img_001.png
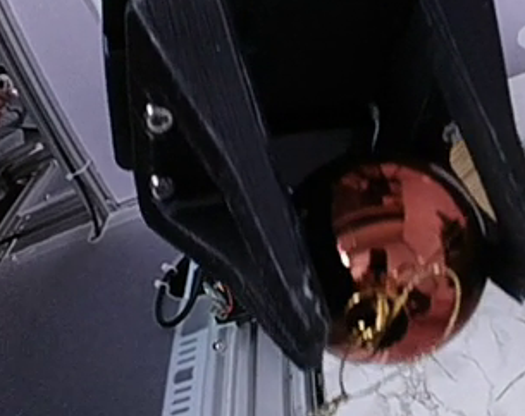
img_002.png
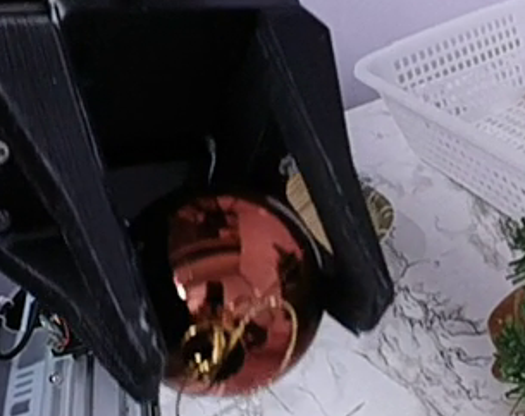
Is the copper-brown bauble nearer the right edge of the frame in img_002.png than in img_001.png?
No.
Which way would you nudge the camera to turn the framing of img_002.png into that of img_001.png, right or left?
Left.
